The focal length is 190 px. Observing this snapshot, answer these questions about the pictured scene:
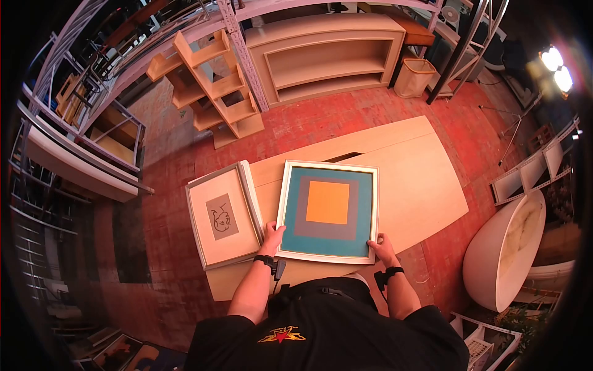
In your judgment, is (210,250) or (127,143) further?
(127,143)

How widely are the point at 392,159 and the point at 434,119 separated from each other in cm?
148.1

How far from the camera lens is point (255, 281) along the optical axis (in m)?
0.442

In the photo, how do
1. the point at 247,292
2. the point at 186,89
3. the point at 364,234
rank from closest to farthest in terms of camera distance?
the point at 247,292, the point at 364,234, the point at 186,89

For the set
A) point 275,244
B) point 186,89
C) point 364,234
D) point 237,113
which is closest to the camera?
point 275,244

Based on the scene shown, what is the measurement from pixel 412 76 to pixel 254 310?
6.793ft

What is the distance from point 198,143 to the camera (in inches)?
74.04

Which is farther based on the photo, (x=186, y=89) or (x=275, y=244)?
(x=186, y=89)

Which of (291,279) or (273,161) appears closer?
(291,279)

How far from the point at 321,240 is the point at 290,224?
136mm

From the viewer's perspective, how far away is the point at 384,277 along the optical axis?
1.742 feet

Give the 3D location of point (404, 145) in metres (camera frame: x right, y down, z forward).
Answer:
(0.516, -0.166, 0.795)

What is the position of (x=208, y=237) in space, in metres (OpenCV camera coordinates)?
(-0.376, 0.248, 0.727)

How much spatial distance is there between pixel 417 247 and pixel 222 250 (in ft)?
4.863

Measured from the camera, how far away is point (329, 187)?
753mm

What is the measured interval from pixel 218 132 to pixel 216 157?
0.282 m

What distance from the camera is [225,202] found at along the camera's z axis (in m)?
0.765

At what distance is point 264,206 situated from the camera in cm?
77.8

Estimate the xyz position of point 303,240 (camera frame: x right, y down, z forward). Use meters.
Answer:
(0.027, 0.233, 0.710)

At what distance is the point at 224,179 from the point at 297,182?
319 millimetres

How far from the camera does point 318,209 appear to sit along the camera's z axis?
28.70 inches

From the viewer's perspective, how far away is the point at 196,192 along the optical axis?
79.1cm

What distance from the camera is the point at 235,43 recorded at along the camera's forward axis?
1047 mm
